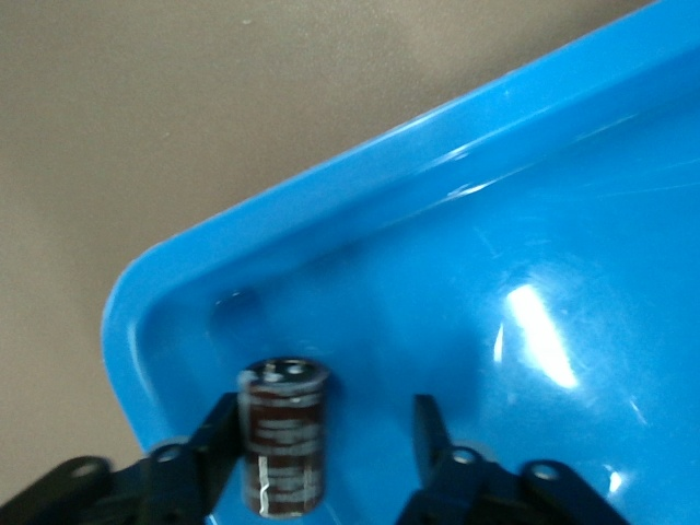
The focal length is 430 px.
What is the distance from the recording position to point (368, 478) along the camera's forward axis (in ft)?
0.52

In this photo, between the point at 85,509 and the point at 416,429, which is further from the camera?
the point at 416,429

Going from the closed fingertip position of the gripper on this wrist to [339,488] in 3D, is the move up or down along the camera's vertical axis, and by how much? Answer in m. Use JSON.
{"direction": "down", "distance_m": 0.022}

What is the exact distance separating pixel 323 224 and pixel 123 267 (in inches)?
3.67

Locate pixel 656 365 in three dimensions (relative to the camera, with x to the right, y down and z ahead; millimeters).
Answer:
(101, 33, 140)

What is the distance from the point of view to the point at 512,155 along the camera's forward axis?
13.4 centimetres

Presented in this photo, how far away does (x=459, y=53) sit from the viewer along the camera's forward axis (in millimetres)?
139

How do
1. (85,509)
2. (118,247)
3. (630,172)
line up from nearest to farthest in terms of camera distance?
(85,509), (630,172), (118,247)

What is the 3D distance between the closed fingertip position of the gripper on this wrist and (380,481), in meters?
0.03

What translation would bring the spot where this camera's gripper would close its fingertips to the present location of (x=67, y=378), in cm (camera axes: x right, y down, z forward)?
(-11.0, -1.5, 1.3)

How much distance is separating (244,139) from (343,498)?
140 millimetres

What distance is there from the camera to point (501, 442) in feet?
0.49

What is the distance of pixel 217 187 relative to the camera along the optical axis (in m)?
0.16

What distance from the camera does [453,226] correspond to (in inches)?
5.62

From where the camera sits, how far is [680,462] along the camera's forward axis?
0.467 ft

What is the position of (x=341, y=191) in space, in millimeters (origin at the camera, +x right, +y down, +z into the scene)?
(-3, -21, 118)

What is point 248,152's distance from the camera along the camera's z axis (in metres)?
0.15

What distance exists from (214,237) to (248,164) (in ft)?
0.14

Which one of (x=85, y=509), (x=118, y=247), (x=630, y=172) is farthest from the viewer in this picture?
(x=118, y=247)

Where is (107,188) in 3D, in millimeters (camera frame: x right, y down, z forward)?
(-95, -30, 163)

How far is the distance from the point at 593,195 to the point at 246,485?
147mm

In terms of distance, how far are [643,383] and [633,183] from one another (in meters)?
0.07

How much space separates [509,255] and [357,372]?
67 mm

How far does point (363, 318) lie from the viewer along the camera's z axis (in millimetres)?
151

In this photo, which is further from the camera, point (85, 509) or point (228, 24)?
point (228, 24)

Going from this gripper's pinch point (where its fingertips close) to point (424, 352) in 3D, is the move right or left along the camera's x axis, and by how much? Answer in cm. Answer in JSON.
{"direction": "right", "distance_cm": 3.6}

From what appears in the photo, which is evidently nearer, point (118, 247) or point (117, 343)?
point (117, 343)
